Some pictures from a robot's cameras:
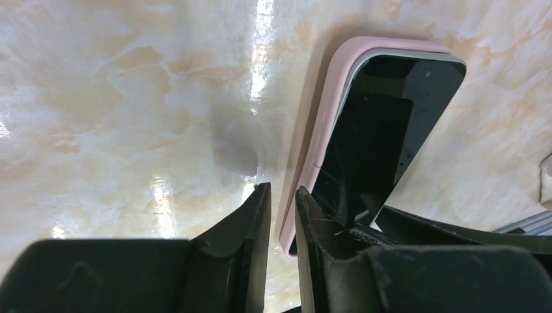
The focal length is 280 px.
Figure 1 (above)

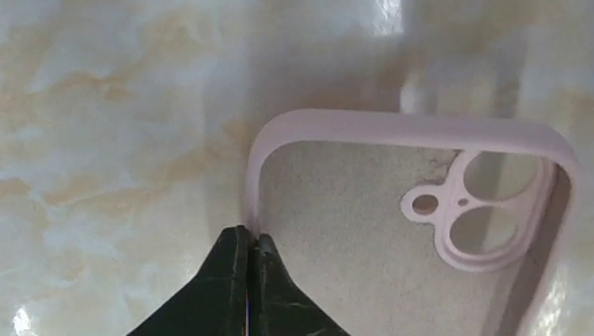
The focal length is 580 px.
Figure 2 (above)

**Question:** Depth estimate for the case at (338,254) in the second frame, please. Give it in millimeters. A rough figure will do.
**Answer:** 177 mm

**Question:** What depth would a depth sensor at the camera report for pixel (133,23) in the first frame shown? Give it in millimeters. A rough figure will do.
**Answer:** 92 mm

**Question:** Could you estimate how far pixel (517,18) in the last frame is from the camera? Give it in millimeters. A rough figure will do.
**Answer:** 150 mm

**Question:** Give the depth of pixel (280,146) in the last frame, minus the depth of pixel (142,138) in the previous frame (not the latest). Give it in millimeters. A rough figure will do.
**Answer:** 35 mm

